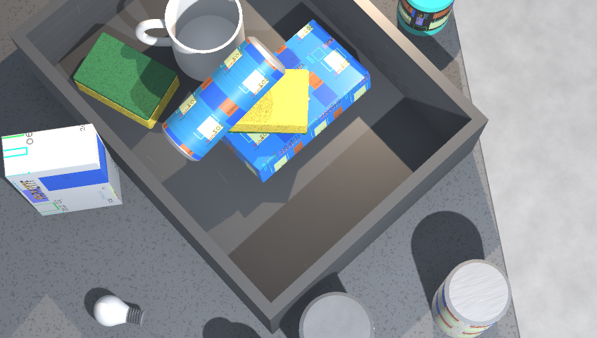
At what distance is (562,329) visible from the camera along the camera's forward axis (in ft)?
6.974

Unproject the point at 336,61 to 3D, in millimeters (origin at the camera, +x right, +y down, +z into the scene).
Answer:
(42, -117, 1323)

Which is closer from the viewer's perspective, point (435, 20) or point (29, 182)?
point (29, 182)

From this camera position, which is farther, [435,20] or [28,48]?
[435,20]

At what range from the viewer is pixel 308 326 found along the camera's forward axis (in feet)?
3.902

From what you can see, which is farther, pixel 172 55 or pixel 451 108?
pixel 172 55

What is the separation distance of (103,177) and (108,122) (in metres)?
0.153

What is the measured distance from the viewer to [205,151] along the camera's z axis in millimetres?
1236

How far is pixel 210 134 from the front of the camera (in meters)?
1.224

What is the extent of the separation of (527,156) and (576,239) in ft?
0.564

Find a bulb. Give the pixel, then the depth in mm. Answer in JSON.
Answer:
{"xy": [116, 312], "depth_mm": 1273}

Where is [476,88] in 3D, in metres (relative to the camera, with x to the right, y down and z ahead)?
(0.328, -0.148, 2.235)

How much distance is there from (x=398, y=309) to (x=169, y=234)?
0.261 metres

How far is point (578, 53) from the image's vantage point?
2253 millimetres

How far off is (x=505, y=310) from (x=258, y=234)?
0.288m

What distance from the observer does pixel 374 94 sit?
136.1 cm

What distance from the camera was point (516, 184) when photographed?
2.190 meters

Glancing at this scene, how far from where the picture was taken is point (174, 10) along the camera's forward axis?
1.309 metres

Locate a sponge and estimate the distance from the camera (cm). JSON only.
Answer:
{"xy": [127, 80], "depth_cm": 132.3}
